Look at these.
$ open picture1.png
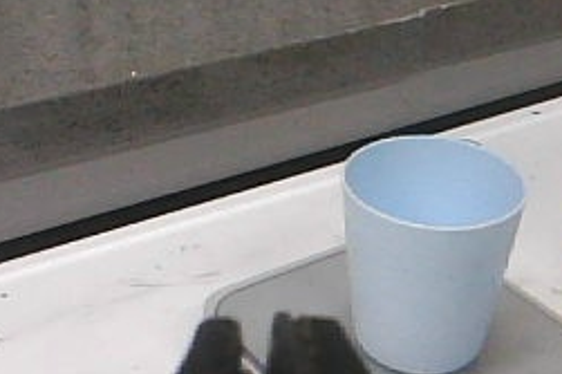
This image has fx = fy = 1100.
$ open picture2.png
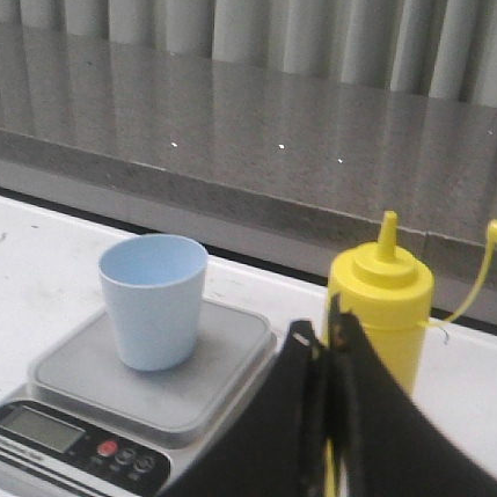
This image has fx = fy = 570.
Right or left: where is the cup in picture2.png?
left
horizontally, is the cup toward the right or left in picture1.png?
right
